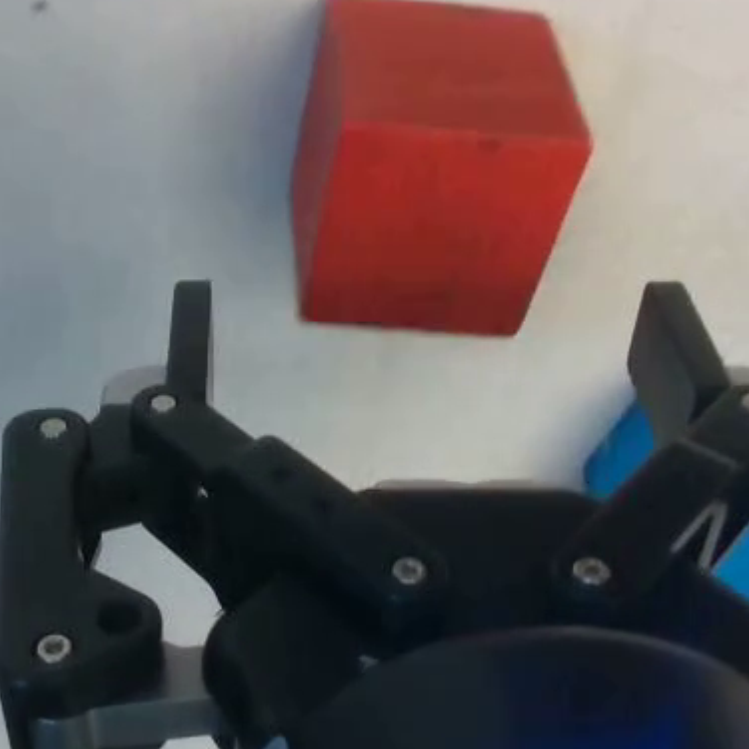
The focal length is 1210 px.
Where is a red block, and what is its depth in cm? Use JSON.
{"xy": [446, 140], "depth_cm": 22.6}
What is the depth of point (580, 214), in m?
0.302
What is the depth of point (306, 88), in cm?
27.4
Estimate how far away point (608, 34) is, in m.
0.267
